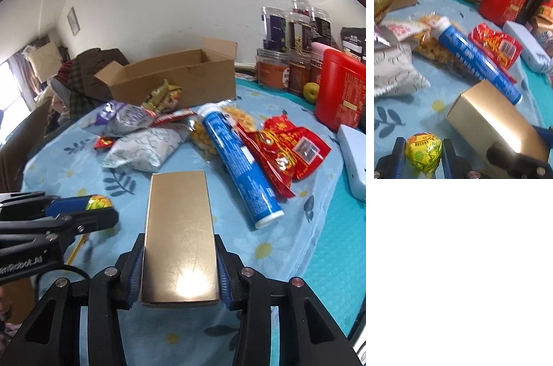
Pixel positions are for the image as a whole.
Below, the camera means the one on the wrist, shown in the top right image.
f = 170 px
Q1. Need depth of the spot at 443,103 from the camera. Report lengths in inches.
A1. Close to 7.5 inches.

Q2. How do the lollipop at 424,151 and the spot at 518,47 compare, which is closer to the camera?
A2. The lollipop at 424,151 is the nearer one.

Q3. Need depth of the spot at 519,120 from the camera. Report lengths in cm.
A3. The camera is 15.3 centimetres from the spot at 519,120.

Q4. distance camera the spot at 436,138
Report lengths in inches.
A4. The depth is 4.5 inches.

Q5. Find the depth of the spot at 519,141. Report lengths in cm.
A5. That's 13.6 centimetres.

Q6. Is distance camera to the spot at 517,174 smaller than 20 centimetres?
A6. yes

